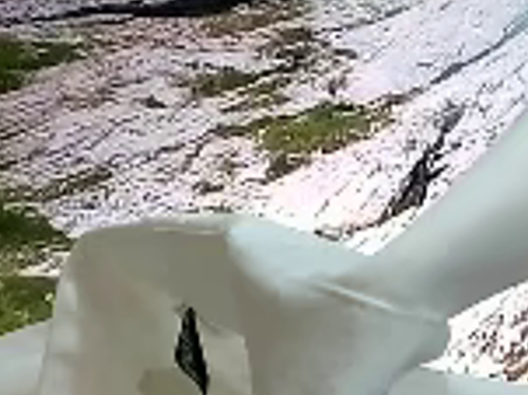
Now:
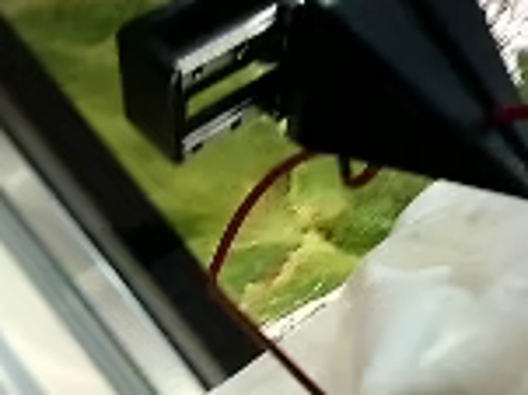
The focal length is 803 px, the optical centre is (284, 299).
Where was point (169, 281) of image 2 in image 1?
out of view
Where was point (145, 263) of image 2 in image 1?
out of view
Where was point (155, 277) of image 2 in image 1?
out of view
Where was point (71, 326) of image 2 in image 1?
out of view
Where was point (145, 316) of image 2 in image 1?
out of view
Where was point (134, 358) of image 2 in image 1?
out of view
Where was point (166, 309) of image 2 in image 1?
out of view
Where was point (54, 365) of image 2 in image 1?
out of view
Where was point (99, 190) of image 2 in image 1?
out of view
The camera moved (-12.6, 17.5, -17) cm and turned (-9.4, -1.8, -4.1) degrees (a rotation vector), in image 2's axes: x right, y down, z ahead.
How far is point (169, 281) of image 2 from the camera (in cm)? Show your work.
Match in image 1: out of view, so can't triangulate
Depth ≈ 53.5 cm
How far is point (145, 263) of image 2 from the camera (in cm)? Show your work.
Match in image 1: out of view, so can't triangulate
Depth ≈ 53.2 cm
